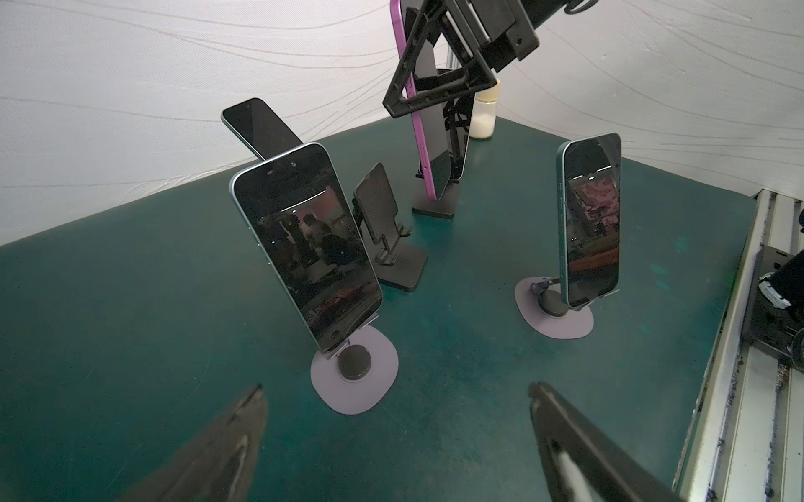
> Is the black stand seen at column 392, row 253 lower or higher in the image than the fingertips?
The black stand seen at column 392, row 253 is higher in the image.
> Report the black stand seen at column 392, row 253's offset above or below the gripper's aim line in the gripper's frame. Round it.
It's 3in down.
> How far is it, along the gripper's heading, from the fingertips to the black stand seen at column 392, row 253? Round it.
Estimated 10in.
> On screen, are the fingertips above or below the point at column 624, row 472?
In the photo, the fingertips are above the point at column 624, row 472.
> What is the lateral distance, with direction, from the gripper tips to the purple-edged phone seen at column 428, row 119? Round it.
It's 1in right.
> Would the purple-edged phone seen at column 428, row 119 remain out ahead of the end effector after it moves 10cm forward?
yes
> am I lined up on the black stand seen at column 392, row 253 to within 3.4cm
no
